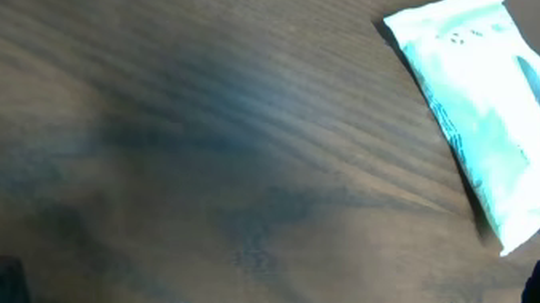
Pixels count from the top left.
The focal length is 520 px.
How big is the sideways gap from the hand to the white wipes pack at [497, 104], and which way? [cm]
Just about 10.7 centimeters right.

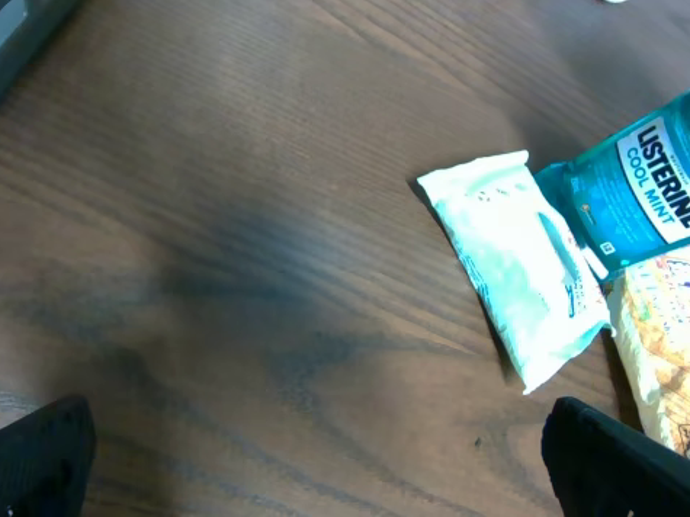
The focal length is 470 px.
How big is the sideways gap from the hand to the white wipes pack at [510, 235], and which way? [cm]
Just about 10.1 centimeters right.

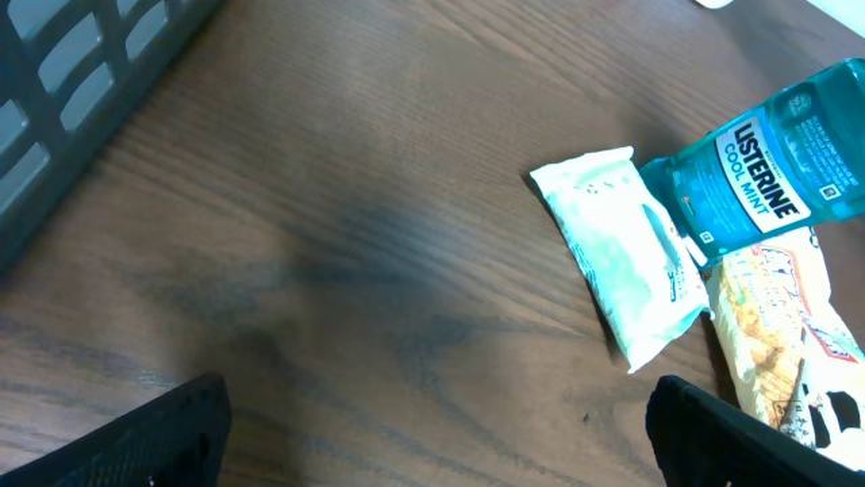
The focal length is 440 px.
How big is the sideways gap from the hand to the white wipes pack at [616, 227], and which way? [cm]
Just about 10.0 centimeters right.

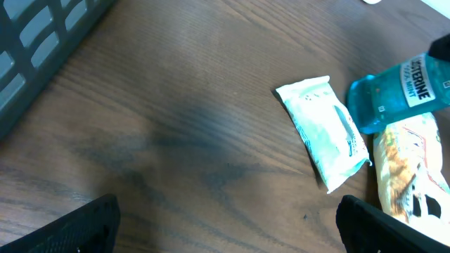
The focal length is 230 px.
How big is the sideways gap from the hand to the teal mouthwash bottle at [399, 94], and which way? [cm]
Just about 18.4 centimeters right.

